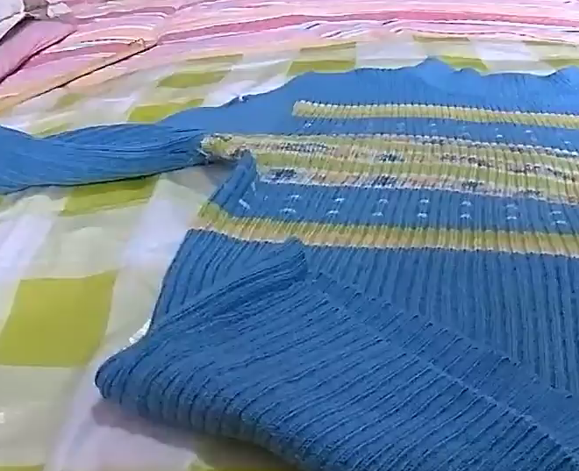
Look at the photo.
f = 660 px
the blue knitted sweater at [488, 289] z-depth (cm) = 26.3
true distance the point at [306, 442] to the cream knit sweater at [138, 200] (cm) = no cream knit sweater in this image
